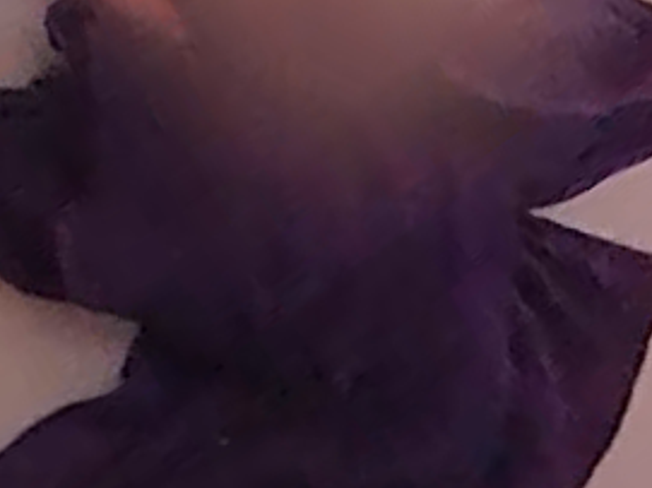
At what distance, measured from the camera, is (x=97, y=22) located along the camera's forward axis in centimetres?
58.8

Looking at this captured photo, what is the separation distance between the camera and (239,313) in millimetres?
536

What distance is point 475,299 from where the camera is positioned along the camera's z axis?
533mm

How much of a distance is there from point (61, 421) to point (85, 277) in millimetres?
57

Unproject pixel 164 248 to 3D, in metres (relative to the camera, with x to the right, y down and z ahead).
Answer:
(-0.063, 0.002, 0.550)

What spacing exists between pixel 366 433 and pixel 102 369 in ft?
0.370

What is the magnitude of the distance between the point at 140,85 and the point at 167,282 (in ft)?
0.278

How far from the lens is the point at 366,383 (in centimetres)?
51.8

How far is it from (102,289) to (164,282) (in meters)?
0.026

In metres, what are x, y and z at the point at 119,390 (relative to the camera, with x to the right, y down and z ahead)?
(-0.081, 0.058, 0.551)

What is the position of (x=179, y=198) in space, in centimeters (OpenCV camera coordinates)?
(-5.8, -1.8, 55.6)

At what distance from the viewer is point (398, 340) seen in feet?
1.708

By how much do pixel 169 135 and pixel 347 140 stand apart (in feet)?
0.232

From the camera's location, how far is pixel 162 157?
563 mm

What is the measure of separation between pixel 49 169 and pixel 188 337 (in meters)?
0.093

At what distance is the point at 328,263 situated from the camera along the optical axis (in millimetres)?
532

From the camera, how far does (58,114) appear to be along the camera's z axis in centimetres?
58.0

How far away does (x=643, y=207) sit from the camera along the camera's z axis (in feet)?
1.953
